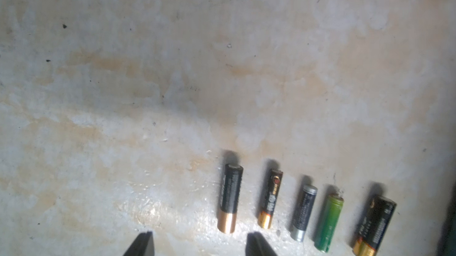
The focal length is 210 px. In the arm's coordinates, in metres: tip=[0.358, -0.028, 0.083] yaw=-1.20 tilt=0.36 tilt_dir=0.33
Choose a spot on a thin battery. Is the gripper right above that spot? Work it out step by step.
Thin battery: at (307, 198)
Spot straight below the gripper: (204, 183)
Gap right in the image ≈ 0.078 m
Gap up in the image ≈ -0.008 m
Image right, in the arm's axes = (cos(yaw), sin(yaw)) = (cos(-1.20), sin(-1.20)) = (0.362, -0.932)
Image up, in the arm's axes = (-sin(yaw), cos(yaw)) = (0.932, 0.362)
Move = gap right · image right + gap up · image up = 0.078 · (0.362, -0.932) + (-0.008) · (0.932, 0.362) = (0.021, -0.076) m
New position = tip + move = (0.358, -0.028) + (0.021, -0.076) = (0.379, -0.104) m
Length of the move = √(0.021² + (-0.076)²) = 0.079 m
Lined up (within 0.02 m)? 0.079 ≥ 0.02, so no
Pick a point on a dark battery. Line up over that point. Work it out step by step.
Dark battery: at (381, 210)
Spot straight below the gripper: (204, 183)
Gap right in the image ≈ 0.132 m
Gap up in the image ≈ -0.016 m
Image right, in the arm's axes = (cos(yaw), sin(yaw)) = (cos(-1.20), sin(-1.20)) = (0.362, -0.932)
Image up, in the arm's axes = (-sin(yaw), cos(yaw)) = (0.932, 0.362)
Move = gap right · image right + gap up · image up = 0.132 · (0.362, -0.932) + (-0.016) · (0.932, 0.362) = (0.033, -0.129) m
New position = tip + move = (0.358, -0.028) + (0.033, -0.129) = (0.391, -0.157) m
Length of the move = √(0.033² + (-0.129)²) = 0.133 m
Lined up already (within 0.02 m)? 0.133 ≥ 0.02, so no
